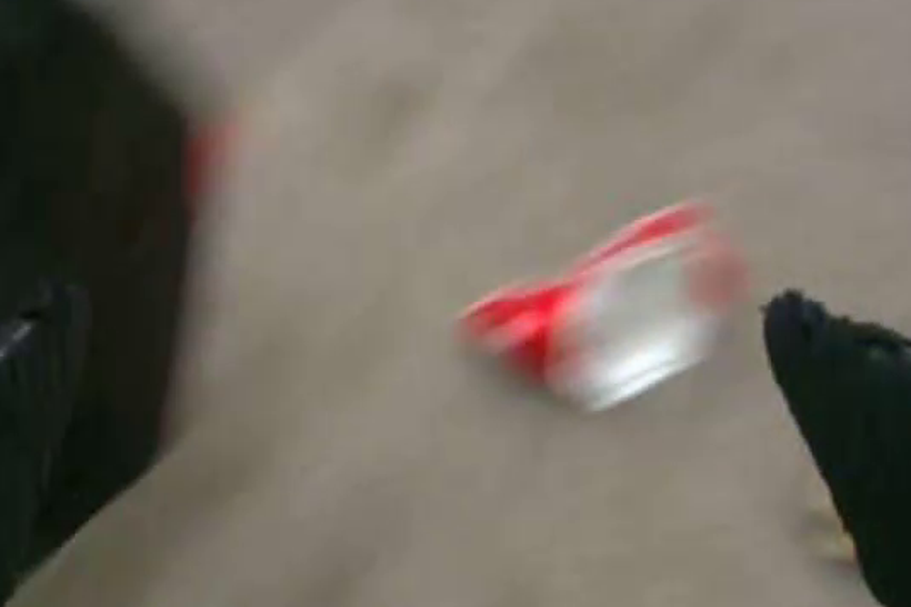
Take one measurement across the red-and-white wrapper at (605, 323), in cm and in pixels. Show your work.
Real size ≈ 17.2 cm
Edge pixels: (516, 369), (735, 259)
Size in pixels = √((735 − 516)² + (369 − 259)²) = 245 px
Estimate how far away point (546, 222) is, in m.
0.612
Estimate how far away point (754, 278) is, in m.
0.567
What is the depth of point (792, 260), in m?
0.573
